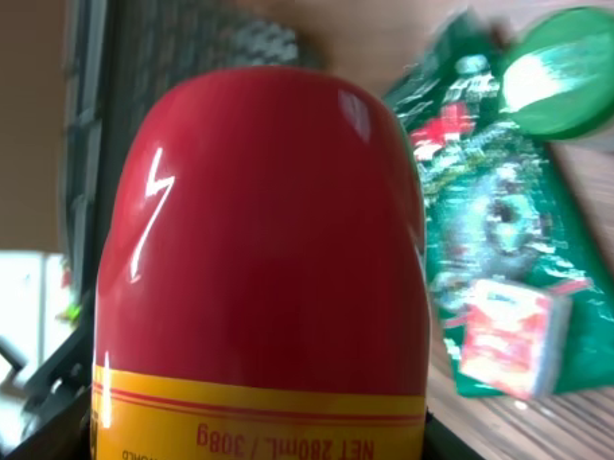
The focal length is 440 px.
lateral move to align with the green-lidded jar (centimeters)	right: 17.4
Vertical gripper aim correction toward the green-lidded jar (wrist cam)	up
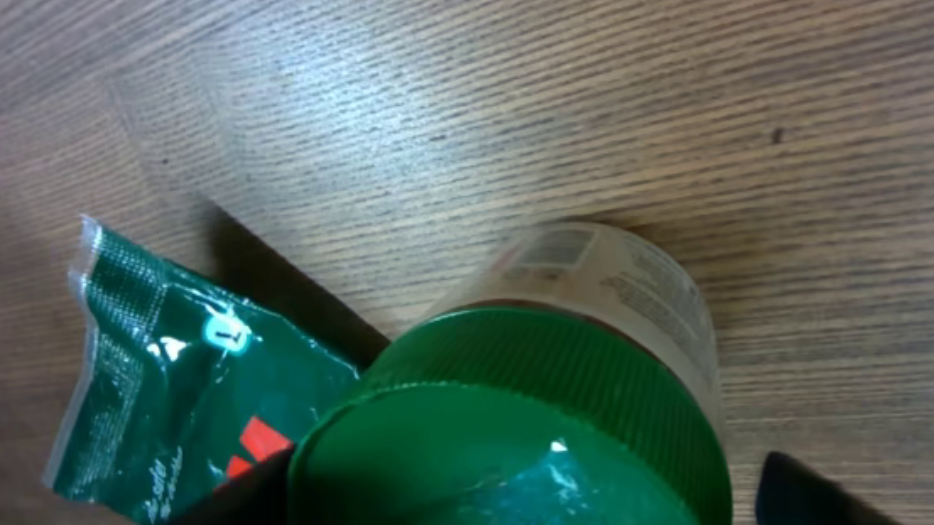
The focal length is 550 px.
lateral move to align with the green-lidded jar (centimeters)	left: 0.2
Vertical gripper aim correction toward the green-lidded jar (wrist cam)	up
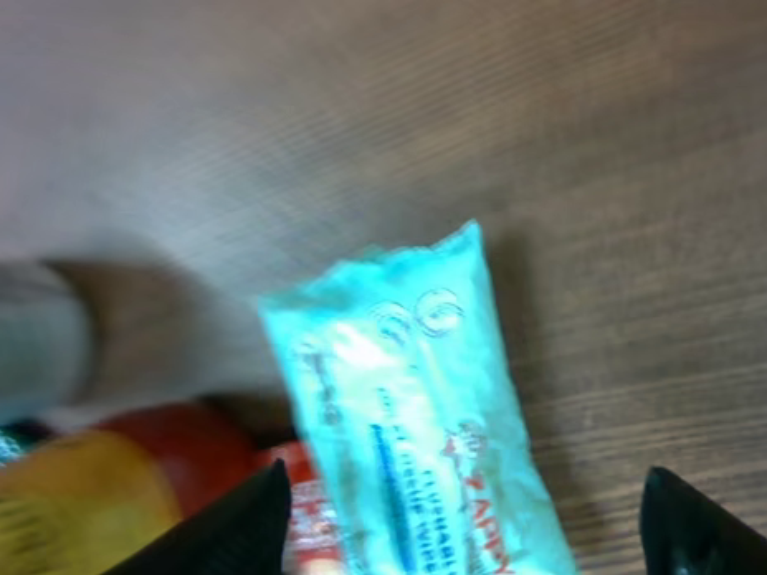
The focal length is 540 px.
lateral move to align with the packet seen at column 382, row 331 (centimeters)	left: 2.5
